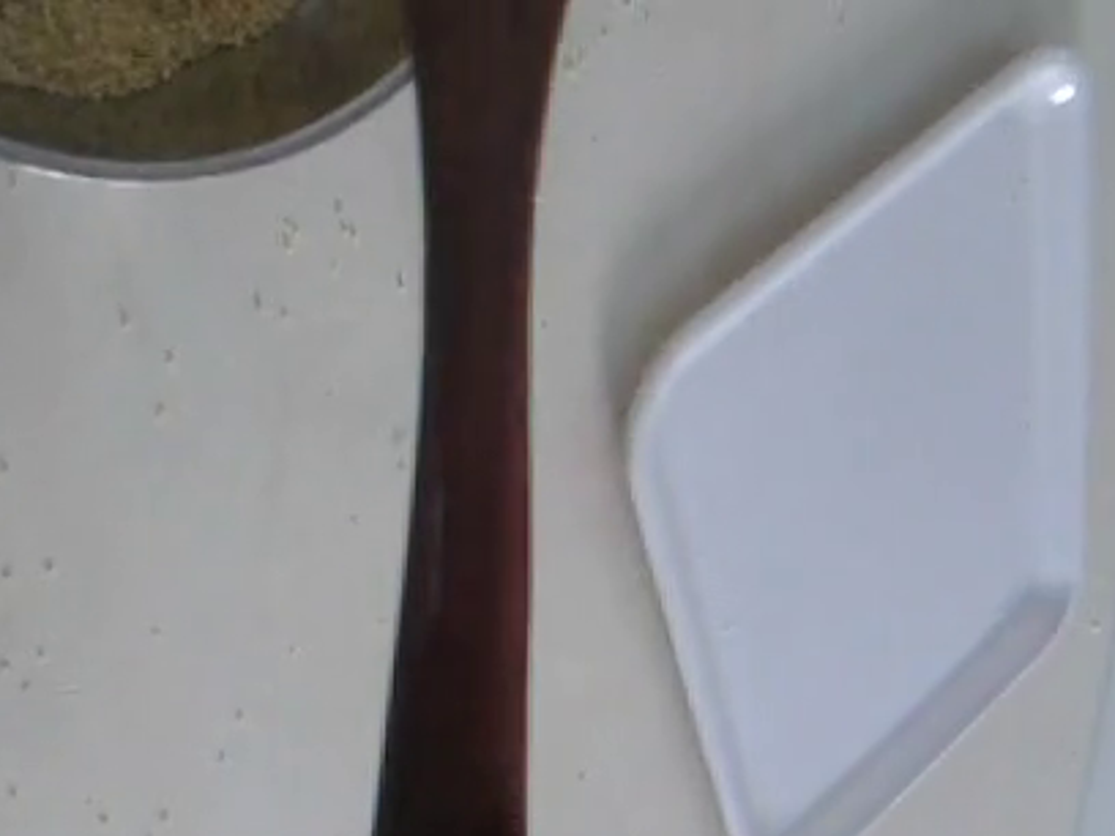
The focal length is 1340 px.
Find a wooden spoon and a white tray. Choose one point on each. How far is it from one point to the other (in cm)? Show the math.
Wooden spoon: pixel (449, 818), depth ≈ 10.7 cm
White tray: pixel (856, 438), depth ≈ 42.9 cm
Offset in the image plane ≈ 14.7 cm
Depth offset = 42.9 − 10.7 = 32.2 cm
Total distance = √(offset in the image plane² + depth offset²) = √(14.7² + 32.2²) = 35.4 cm
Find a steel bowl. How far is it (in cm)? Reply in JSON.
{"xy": [244, 107], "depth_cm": 20.1}
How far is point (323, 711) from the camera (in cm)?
33.9
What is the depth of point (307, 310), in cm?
28.7
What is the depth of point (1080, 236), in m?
0.444
